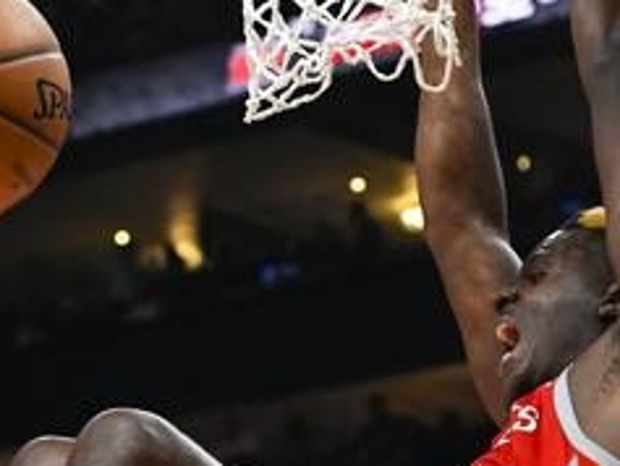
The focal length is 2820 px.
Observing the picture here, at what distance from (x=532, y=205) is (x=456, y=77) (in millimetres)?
14375

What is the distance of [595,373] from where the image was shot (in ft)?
13.6

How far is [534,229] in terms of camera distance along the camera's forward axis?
750 inches

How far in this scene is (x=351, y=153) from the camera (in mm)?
22443

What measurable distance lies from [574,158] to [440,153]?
16559 mm

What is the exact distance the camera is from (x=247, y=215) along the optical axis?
23.8 meters

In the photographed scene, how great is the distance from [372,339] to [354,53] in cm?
1500

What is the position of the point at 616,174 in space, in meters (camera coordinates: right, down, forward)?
(0.44, -0.09, 4.11)

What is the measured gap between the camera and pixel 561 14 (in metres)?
18.9

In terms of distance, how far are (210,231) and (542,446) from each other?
19.5 m

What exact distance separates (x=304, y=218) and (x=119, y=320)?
11.1 feet

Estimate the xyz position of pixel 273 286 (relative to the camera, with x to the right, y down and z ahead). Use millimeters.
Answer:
(-265, 389, 20423)

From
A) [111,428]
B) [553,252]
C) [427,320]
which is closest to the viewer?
[111,428]

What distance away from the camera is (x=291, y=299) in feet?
66.6

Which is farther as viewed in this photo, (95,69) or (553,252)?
(95,69)

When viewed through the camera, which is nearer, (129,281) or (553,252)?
(553,252)

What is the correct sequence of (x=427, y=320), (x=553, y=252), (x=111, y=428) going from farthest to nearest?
(x=427, y=320) → (x=553, y=252) → (x=111, y=428)

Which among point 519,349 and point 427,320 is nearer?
point 519,349

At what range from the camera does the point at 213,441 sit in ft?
72.1

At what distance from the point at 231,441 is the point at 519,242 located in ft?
12.3

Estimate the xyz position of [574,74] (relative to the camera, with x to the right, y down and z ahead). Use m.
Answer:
(1.96, -1.17, 21.00)

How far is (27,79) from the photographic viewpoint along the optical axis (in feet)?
16.0

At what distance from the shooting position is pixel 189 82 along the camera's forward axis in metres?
20.7
